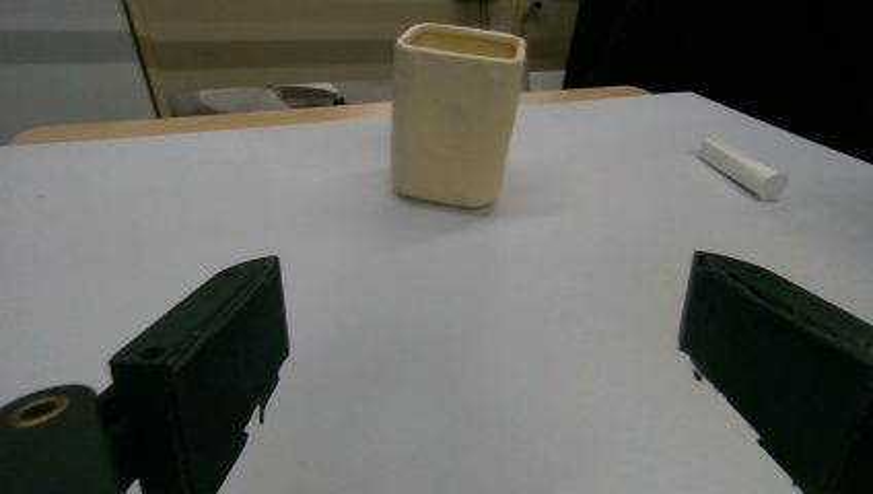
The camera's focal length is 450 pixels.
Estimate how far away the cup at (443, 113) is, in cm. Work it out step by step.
Actual span: about 8.1 cm
Endpoints: (391, 105), (513, 125)
Apparent span = sqrt((513 - 391)^2 + (125 - 105)^2) = 124 px
Distance from the camera = focal length * actual span / apparent span = 450 * 8.1 / 124 = 29.4 cm
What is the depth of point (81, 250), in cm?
26.3
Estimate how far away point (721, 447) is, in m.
0.20
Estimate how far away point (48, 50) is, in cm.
107.7
